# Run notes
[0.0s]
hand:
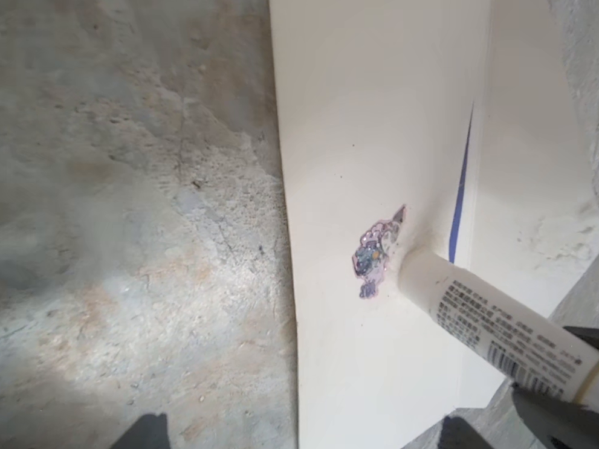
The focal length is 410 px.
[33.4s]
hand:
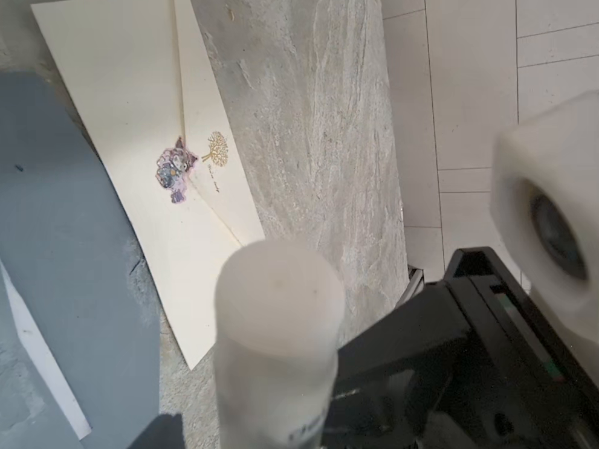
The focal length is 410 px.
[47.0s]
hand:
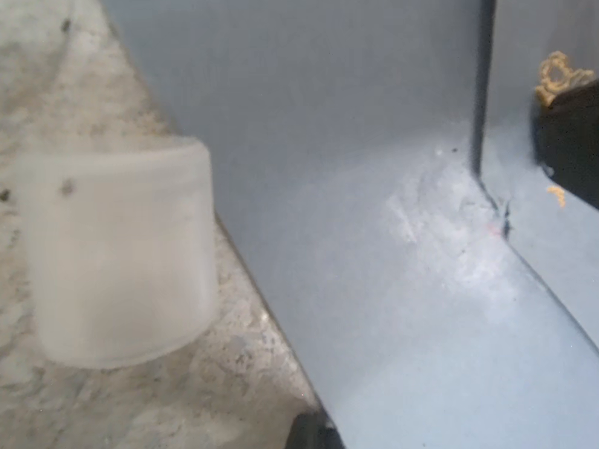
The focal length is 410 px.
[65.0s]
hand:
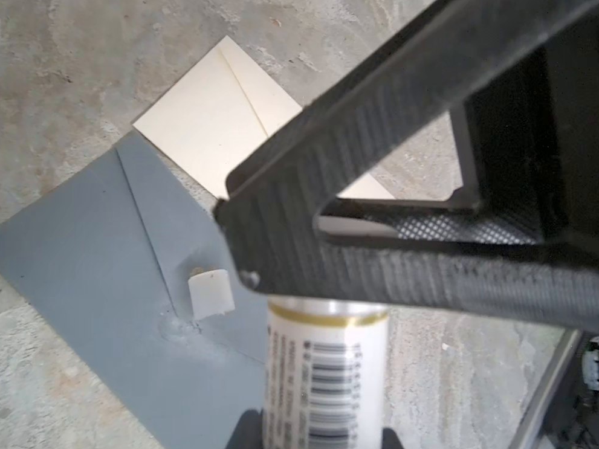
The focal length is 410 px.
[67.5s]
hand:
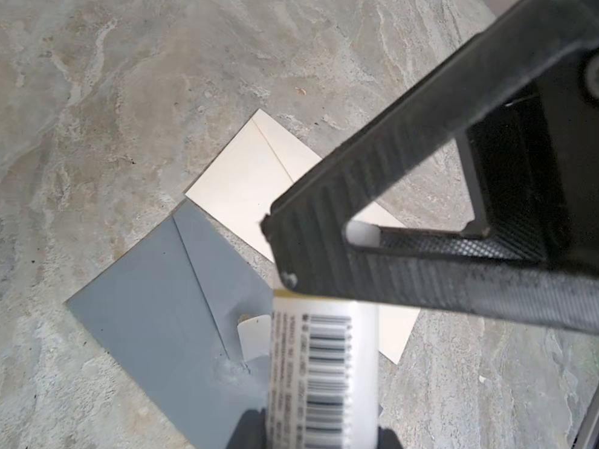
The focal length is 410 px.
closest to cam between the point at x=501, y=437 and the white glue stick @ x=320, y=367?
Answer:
white glue stick @ x=320, y=367
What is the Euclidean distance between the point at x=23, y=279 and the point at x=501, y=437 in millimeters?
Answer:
398
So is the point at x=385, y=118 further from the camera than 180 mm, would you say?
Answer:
No
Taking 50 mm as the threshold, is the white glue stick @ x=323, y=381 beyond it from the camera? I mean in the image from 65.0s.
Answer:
Yes
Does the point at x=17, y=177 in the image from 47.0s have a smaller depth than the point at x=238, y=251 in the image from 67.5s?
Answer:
Yes
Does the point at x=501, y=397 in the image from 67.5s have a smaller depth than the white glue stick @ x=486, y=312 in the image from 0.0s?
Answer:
No
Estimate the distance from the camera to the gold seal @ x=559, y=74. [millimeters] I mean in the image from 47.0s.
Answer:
90
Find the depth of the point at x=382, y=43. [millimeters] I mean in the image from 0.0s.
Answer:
144
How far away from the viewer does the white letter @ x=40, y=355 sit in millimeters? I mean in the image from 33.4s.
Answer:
205
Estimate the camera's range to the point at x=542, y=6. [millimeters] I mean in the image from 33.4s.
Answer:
526
